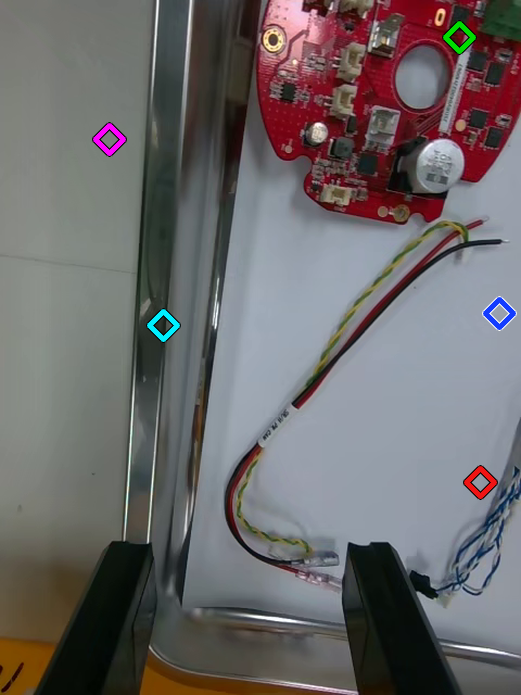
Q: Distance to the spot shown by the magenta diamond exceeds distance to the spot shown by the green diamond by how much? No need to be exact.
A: 2cm
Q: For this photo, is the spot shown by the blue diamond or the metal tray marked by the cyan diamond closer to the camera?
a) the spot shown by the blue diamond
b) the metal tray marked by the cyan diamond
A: b
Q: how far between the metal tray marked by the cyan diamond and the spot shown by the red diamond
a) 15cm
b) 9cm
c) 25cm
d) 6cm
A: a
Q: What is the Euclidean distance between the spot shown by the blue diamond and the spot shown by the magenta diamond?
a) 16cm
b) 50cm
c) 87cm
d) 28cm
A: a
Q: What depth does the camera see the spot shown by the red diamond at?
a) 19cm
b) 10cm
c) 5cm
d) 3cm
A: a
